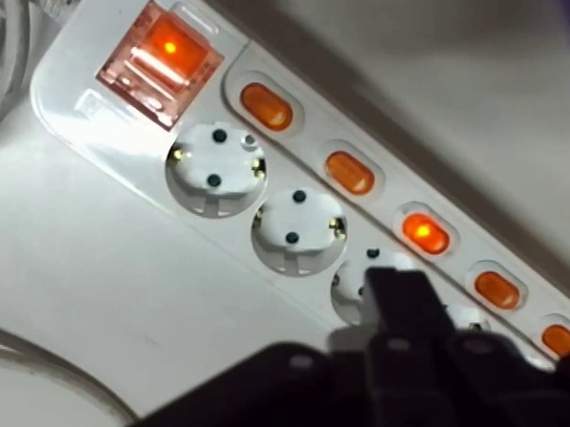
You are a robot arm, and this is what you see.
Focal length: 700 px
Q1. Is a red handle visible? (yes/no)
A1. no

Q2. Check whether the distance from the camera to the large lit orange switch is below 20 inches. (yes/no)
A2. yes

